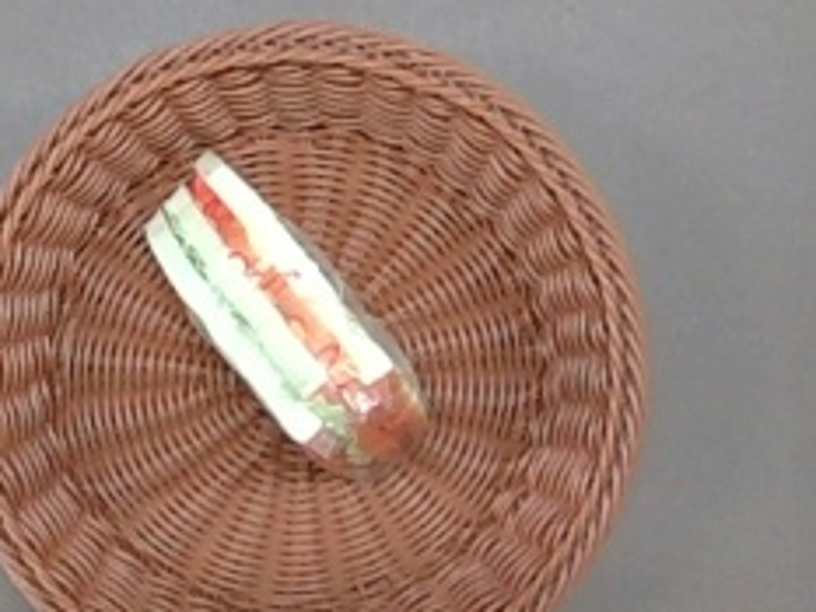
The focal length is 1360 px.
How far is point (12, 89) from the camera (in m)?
0.60
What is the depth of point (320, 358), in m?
0.50
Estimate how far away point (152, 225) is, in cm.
58.7
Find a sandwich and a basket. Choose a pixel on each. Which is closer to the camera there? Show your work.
Sandwich: pixel (281, 309), depth ≈ 52.1 cm
Basket: pixel (103, 505), depth ≈ 61.8 cm
Compare the depths: 52.1 < 61.8
Closer to the camera: sandwich
